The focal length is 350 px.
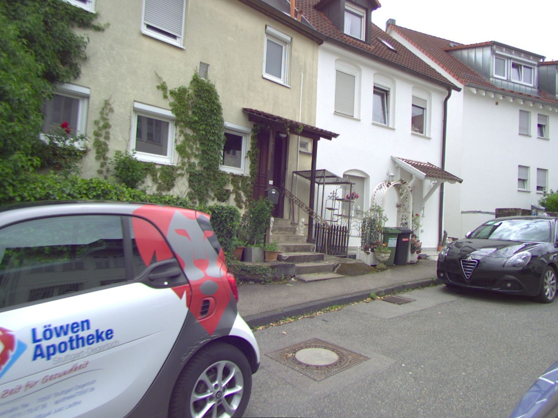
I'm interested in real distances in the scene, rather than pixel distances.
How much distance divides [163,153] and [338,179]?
16.4 feet

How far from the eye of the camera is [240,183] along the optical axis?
8.07 m

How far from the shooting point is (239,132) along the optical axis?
8263 millimetres

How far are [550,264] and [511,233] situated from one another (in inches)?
87.0

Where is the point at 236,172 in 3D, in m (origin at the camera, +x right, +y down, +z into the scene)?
(-0.99, -0.82, 8.01)

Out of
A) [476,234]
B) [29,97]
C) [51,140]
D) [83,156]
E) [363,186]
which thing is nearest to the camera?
[29,97]

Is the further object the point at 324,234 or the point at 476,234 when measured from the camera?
the point at 324,234

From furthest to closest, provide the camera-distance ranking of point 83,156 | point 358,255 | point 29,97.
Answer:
point 358,255
point 83,156
point 29,97

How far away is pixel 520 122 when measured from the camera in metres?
17.4

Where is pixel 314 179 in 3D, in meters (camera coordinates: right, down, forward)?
(0.97, -0.79, 9.58)

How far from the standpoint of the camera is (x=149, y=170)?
22.3ft

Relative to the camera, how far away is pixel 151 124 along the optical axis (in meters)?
9.75

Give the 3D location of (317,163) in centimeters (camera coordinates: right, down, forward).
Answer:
(109, -124, 969)

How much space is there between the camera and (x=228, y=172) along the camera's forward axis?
7907 mm

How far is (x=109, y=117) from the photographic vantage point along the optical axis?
20.7 feet

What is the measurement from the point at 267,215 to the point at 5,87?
570 cm

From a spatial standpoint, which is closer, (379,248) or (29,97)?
(29,97)

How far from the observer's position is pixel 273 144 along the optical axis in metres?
7.46

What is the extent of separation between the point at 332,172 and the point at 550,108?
15.3 metres

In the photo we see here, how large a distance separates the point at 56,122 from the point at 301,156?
18.9ft

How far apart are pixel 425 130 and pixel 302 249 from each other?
24.4 feet

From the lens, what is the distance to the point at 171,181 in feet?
23.0

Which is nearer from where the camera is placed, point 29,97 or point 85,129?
point 29,97
